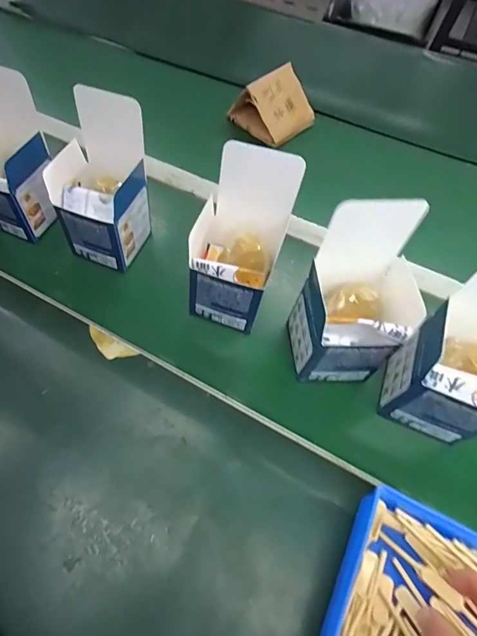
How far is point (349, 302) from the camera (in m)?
0.320
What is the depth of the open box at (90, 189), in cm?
44.2
